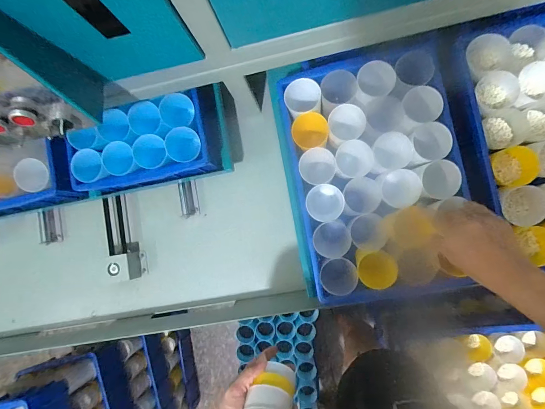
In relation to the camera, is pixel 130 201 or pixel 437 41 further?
pixel 130 201

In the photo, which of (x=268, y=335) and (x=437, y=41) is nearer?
(x=437, y=41)

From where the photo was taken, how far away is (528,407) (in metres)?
0.701

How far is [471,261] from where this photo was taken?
0.381 metres

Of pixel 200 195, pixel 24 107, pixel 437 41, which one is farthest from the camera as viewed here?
pixel 200 195

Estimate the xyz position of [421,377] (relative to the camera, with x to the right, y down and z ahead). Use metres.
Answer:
(0.362, 0.422, 0.752)

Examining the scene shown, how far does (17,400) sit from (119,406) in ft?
0.957

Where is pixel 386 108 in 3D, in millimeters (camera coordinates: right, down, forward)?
(206, -174, 565)

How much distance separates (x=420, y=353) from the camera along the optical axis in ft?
2.526

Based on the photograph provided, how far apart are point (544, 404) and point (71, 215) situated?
1.261 m

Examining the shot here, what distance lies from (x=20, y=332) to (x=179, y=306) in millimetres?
398

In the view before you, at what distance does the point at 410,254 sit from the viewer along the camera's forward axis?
0.516 m

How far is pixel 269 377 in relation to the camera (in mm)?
406

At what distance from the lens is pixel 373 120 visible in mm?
582

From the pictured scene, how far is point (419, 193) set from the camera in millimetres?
511

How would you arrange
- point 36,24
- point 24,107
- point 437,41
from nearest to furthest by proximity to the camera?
1. point 36,24
2. point 24,107
3. point 437,41

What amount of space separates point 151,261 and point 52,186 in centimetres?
26.5

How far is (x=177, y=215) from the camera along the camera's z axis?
780 millimetres

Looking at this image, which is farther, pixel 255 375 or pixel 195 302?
pixel 195 302

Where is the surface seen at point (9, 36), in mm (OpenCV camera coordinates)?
(-299, -191, 356)

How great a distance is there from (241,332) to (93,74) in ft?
2.816

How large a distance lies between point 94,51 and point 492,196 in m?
0.632

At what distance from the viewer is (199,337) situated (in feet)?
4.155
